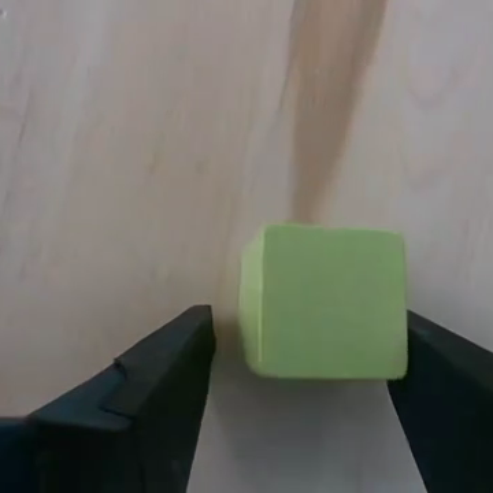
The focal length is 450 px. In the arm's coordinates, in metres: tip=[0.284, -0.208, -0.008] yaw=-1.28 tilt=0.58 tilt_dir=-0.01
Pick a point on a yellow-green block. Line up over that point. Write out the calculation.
Yellow-green block: at (325, 301)
Where the gripper would land: (300, 327)
Error right in the image ≈ -0.002 m
Error up in the image ≈ 0.004 m
Image right, in the arm's axes = (cos(yaw), sin(yaw)) = (cos(-1.28), sin(-1.28)) = (0.287, -0.958)
Image up, in the arm's axes = (-sin(yaw), cos(yaw)) = (0.958, 0.287)
Move = error right × image right + error up × image up = -0.002 × (0.287, -0.958) + 0.004 × (0.958, 0.287) = (0.003, 0.003) m
Goal = tip + move = (0.284, -0.208) + (0.003, 0.003) = (0.287, -0.205) m
Length of the move = √(0.003² + 0.003²) = 0.004 m
Lined up before the move (within 0.02 m)? 0.004 < 0.02, so yes
